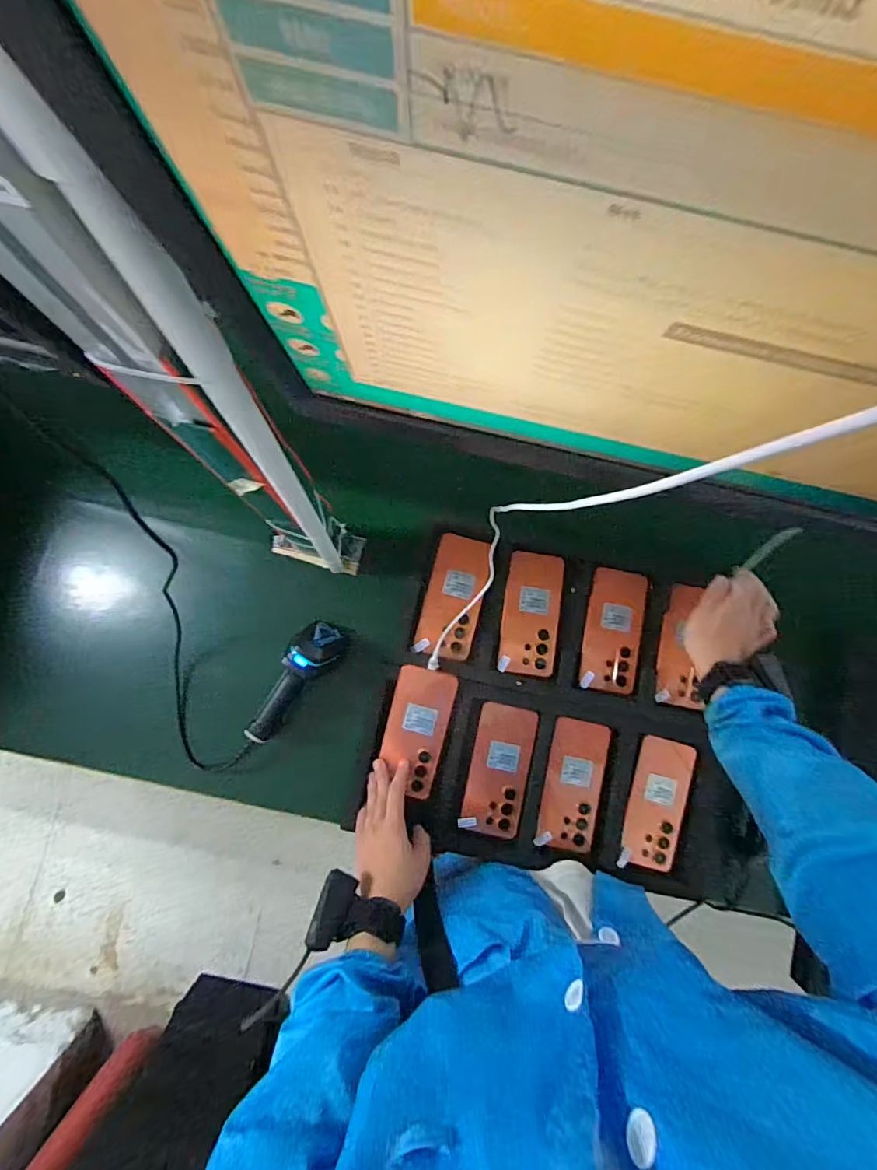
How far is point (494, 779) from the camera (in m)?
0.661
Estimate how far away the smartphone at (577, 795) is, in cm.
66.6
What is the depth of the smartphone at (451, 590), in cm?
69.2
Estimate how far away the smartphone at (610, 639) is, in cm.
69.7
